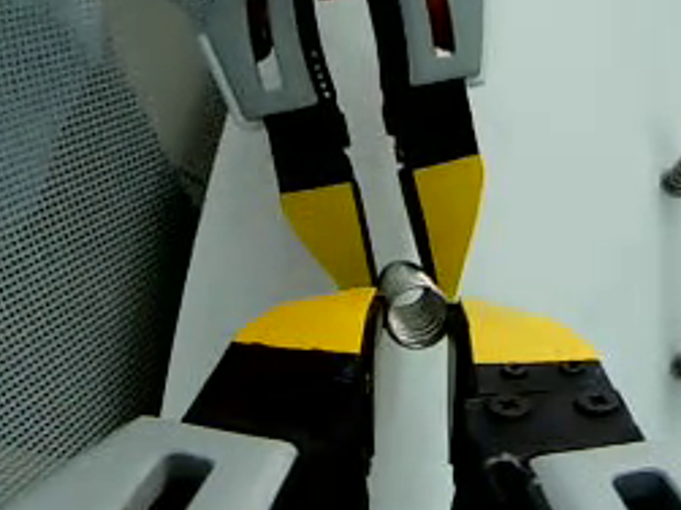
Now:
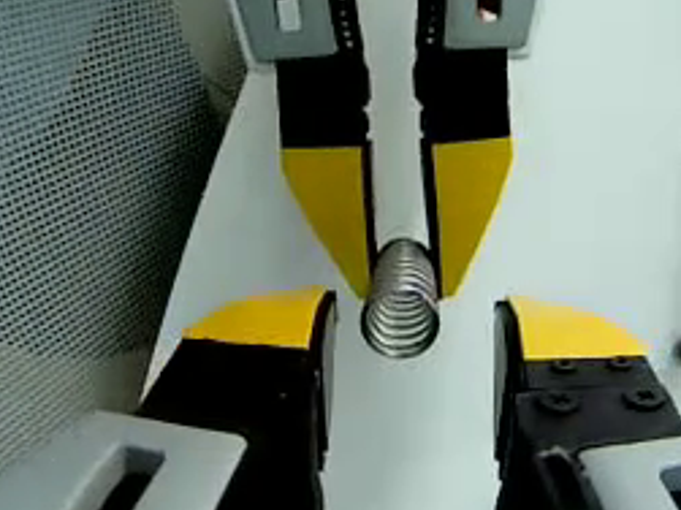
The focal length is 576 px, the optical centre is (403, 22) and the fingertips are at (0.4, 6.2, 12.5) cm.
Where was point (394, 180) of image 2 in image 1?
[381, 210]
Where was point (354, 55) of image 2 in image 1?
[330, 103]
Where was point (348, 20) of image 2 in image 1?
[322, 73]
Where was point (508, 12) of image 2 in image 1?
[460, 47]
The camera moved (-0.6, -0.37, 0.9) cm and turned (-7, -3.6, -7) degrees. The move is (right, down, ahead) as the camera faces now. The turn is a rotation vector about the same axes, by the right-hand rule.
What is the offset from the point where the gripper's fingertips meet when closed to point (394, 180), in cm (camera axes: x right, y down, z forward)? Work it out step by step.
Match in image 1: (381, 210)
Lens distortion: too large to triangulate
Estimated depth: about 25.6 cm
Right of the camera: about -0.4 cm
Down from the camera: about 7.2 cm
Offset = (right, down, depth) - fingertips = (-0.4, 7.2, 25.6) - (0.4, 6.2, 12.5) = (-0.8, 1.0, 13.1) cm
Between the fingers? no
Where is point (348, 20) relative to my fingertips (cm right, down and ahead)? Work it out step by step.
Match in image 1: (322, 73)
Lens distortion: too large to triangulate
Estimated depth: about 14.4 cm
Right of the camera = (x - centre x) * depth / focal length = (348 - 403) * 14.4 / 576 = -1.4 cm
Down from the camera = (y - centre y) * depth / focal length = (20 - 22) * 14.4 / 576 = -0.1 cm
Offset = (right, down, depth) - fingertips = (-1.4, -0.1, 14.4) - (0.4, 6.2, 12.5) = (-1.8, -6.3, 1.9) cm
Between the fingers? no
